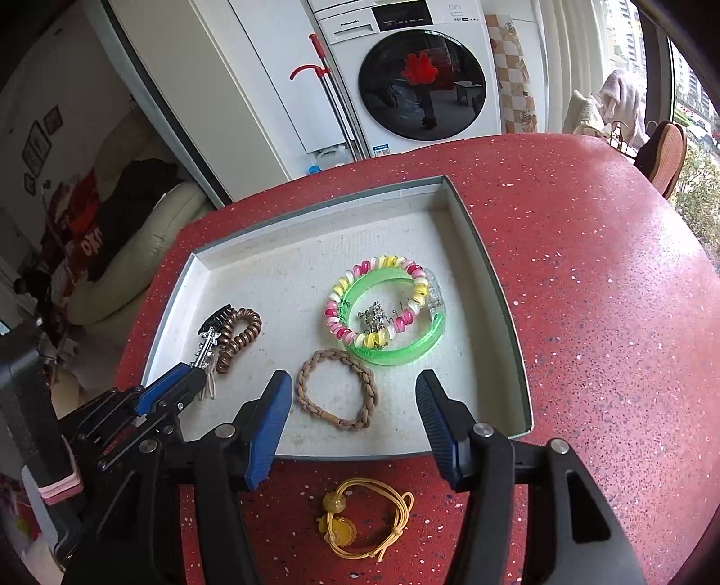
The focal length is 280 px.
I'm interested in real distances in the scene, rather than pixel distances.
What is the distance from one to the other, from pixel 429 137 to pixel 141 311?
1.147 m

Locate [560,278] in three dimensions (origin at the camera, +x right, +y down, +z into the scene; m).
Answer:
(0.157, -0.022, 0.165)

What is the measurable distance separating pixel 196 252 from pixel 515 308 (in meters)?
0.329

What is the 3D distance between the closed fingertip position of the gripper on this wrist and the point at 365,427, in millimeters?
45

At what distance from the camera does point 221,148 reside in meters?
0.761

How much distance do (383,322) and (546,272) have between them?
0.435 ft

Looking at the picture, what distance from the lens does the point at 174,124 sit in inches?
25.73

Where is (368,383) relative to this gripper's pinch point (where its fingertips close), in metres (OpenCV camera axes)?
(0.009, 0.010, 0.035)

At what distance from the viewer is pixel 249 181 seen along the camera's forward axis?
2.901 ft

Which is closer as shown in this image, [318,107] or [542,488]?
[542,488]

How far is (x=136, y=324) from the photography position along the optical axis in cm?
32.7

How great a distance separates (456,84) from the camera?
74.5 cm

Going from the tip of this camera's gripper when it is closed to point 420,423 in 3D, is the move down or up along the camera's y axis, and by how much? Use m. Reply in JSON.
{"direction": "down", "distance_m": 0.031}

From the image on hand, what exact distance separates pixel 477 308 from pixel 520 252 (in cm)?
7.0

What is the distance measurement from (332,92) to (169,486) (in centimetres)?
97.2

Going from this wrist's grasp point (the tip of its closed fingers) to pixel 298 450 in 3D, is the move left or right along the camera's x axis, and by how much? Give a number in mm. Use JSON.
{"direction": "left", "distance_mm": 36}

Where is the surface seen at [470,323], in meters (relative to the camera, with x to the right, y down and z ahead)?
(0.077, 0.011, 0.169)

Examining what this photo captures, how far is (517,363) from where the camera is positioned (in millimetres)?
118

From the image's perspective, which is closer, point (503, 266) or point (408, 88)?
point (503, 266)

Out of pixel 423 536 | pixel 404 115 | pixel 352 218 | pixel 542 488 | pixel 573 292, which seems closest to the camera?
pixel 542 488

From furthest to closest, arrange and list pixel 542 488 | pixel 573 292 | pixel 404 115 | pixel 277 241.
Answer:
pixel 404 115 > pixel 277 241 > pixel 573 292 > pixel 542 488

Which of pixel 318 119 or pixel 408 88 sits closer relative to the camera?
pixel 408 88

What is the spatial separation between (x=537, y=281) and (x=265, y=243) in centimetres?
25.8

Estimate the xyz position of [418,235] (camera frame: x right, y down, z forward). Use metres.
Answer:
(0.057, -0.062, 0.229)

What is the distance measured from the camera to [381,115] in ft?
2.958

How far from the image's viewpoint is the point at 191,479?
5.9 cm

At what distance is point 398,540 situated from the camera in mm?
112
